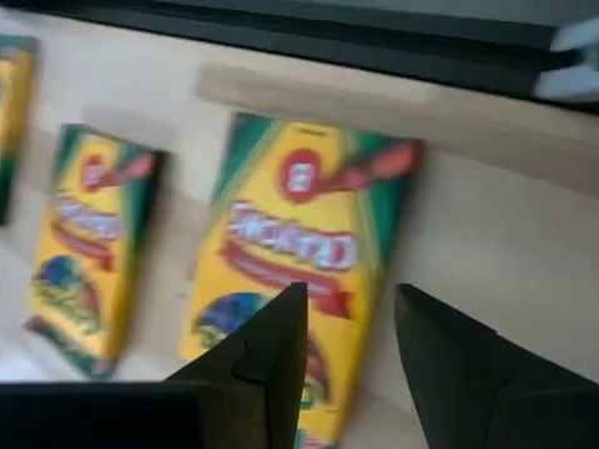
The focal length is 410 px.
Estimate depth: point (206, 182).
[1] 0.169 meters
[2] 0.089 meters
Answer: 1
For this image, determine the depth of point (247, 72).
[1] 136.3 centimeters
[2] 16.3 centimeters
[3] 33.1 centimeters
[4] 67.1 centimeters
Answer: 2
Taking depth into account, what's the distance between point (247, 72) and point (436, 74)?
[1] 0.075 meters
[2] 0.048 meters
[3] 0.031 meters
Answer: 1
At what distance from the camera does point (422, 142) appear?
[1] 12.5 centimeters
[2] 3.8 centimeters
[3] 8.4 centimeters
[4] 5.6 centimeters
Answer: 1
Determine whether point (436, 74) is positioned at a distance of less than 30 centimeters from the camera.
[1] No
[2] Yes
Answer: 2
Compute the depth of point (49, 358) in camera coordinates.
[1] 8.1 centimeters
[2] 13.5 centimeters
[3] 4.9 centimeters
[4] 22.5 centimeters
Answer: 4
